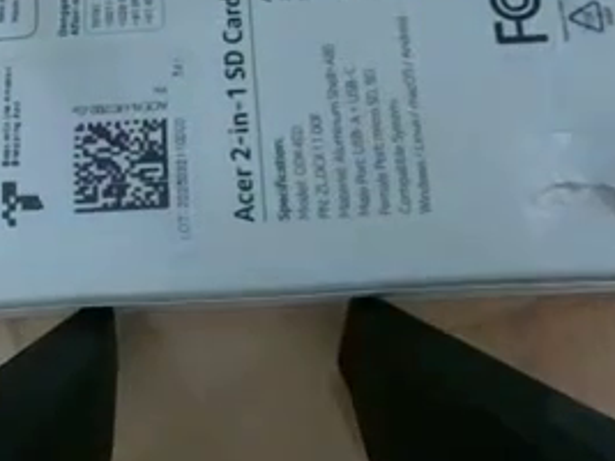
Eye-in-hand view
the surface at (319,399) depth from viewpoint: 0.11m
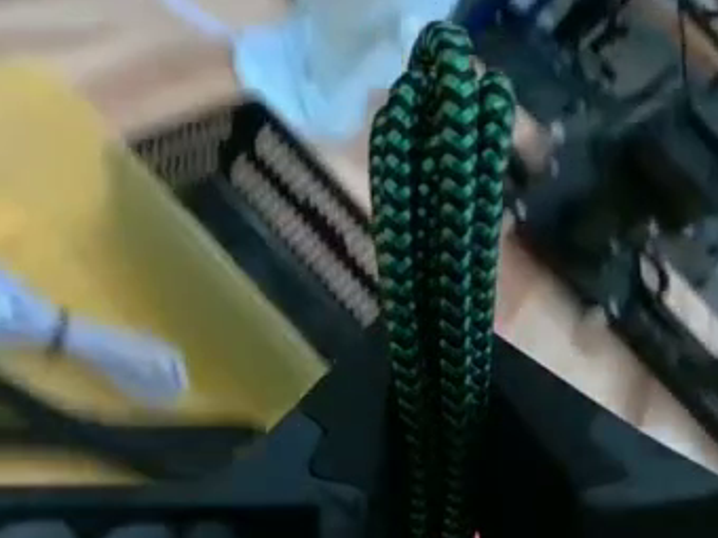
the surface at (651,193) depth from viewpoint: 0.51m
